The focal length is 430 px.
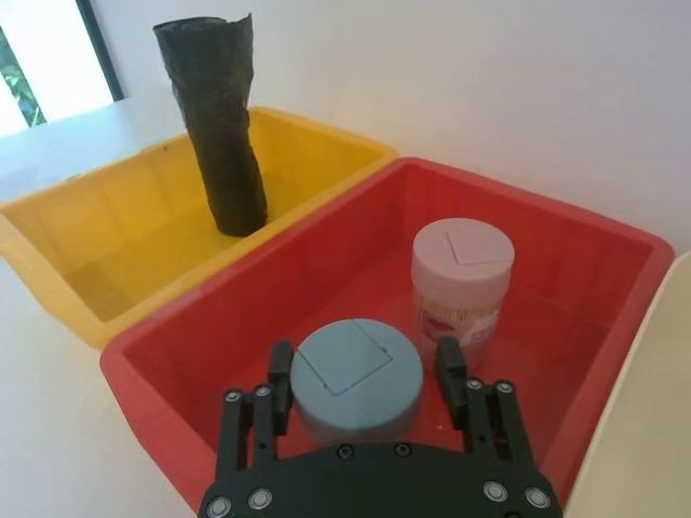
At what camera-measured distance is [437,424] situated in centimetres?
22.5

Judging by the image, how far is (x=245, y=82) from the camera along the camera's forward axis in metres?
0.296

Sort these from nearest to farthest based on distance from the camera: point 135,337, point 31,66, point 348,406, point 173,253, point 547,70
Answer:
1. point 348,406
2. point 135,337
3. point 547,70
4. point 173,253
5. point 31,66

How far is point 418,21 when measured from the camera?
1.085ft

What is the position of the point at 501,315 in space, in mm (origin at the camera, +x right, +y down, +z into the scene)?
(103, 38, 282)

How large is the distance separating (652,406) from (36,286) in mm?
339

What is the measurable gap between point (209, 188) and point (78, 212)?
0.099 m

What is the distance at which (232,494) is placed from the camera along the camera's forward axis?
0.102 metres

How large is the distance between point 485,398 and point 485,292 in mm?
68

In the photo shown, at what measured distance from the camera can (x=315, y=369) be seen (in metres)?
0.158

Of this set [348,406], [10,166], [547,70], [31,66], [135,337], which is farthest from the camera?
[31,66]

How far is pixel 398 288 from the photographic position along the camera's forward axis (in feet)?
1.003

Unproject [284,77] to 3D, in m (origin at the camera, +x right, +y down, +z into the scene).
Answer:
(-0.067, -0.199, 0.467)

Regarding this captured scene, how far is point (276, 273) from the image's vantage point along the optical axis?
0.249 meters

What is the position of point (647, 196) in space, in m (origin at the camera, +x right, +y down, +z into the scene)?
(0.206, -0.042, 0.288)

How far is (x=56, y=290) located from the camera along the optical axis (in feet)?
0.725

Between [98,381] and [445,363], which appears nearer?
[445,363]

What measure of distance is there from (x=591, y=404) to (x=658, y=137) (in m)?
0.203

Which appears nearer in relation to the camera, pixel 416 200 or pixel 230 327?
pixel 230 327

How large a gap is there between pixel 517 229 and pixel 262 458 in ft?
0.713

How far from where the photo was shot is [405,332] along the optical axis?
275mm

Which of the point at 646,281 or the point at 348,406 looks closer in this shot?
the point at 348,406
